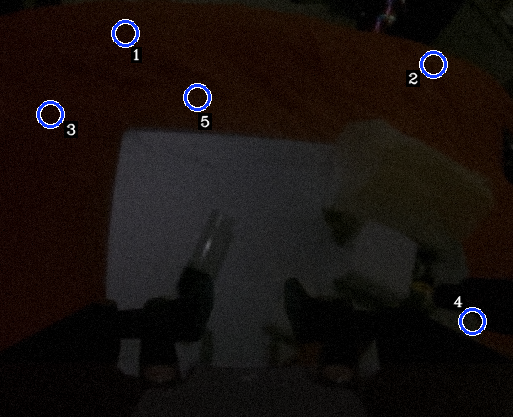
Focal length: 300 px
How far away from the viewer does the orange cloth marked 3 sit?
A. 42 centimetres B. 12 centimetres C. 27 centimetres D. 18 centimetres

C

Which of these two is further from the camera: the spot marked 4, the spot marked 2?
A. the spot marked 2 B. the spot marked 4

A

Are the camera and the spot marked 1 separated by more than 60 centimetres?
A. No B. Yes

A

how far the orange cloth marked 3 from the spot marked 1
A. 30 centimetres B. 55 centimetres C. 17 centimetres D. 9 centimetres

C

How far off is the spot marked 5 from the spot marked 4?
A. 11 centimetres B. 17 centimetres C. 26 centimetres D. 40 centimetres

D

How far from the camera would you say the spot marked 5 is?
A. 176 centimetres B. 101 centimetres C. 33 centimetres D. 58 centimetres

C

